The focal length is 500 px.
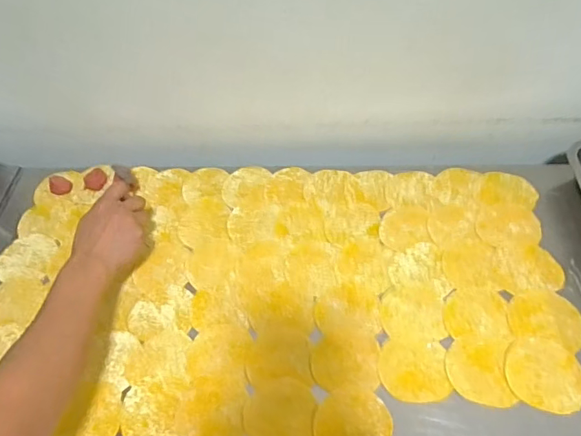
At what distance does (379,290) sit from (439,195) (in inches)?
7.36

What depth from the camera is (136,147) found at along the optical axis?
833mm

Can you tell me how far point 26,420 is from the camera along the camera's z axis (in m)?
0.412

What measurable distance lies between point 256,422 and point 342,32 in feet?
1.744

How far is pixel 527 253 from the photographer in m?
0.650

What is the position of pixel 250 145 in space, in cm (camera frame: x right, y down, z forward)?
(-6.4, -11.7, 80.1)

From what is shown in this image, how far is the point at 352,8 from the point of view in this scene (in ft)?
2.290

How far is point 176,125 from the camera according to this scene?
0.807m

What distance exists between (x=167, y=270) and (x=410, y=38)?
1.542 feet

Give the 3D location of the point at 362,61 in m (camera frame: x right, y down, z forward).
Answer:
(0.106, -0.230, 0.732)

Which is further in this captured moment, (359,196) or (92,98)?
(92,98)

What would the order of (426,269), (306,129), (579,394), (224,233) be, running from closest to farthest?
1. (579,394)
2. (426,269)
3. (224,233)
4. (306,129)

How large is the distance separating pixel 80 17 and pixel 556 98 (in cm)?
69.8

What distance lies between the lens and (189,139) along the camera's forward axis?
0.812 metres

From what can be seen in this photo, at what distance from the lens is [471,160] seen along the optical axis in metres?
0.804

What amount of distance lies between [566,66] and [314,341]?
0.499m

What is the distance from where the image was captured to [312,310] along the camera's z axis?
0.629 m

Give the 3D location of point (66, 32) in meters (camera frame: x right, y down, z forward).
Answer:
(-0.338, -0.279, 0.753)

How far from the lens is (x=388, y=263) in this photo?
660 millimetres

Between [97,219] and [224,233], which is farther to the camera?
[224,233]

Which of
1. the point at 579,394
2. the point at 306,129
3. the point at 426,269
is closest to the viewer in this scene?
the point at 579,394

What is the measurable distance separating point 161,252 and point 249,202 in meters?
0.146

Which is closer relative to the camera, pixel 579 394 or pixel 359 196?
pixel 579 394
